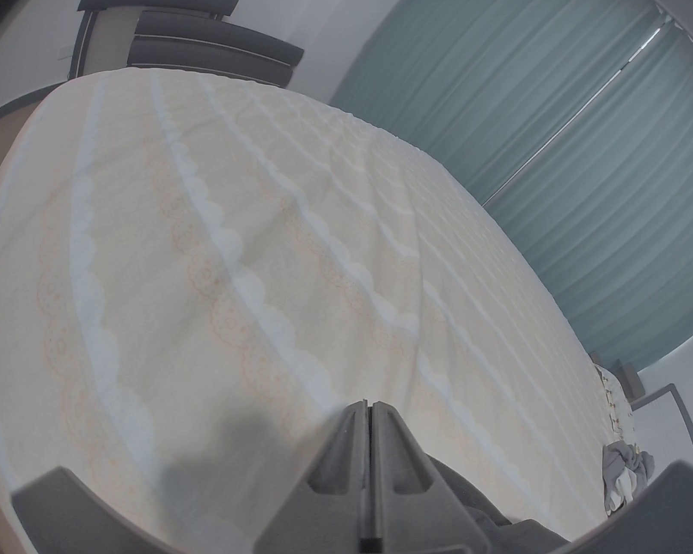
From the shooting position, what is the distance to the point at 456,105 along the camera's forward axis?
120.3cm

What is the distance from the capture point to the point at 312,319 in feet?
0.417

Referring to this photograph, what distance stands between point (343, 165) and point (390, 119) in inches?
67.53

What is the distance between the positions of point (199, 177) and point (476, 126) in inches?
66.13

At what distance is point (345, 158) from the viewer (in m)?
0.316

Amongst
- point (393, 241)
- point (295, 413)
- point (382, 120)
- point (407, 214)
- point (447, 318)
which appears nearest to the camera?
point (295, 413)

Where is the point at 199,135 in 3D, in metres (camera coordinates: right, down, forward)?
(-0.143, -0.136, 0.176)

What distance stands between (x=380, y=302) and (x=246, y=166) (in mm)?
166

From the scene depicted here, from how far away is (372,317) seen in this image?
151 mm

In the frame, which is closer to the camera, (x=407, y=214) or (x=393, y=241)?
(x=393, y=241)

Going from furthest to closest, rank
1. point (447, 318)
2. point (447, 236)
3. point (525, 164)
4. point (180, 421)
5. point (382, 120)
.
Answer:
point (382, 120), point (525, 164), point (447, 236), point (447, 318), point (180, 421)

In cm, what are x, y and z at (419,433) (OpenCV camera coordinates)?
(4.2, 9.3, 11.1)

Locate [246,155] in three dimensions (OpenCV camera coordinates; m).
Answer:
(-0.097, -0.116, 0.194)

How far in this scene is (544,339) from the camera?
0.352m

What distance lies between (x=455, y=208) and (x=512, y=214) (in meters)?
1.050

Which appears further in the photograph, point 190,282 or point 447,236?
point 447,236

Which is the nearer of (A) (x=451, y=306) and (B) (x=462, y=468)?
(B) (x=462, y=468)

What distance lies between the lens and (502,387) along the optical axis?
180 mm

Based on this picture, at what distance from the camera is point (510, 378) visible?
19.7cm

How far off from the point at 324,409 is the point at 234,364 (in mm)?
47

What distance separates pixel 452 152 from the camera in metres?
1.336

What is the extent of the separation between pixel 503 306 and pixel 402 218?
221 mm

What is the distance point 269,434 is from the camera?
80mm
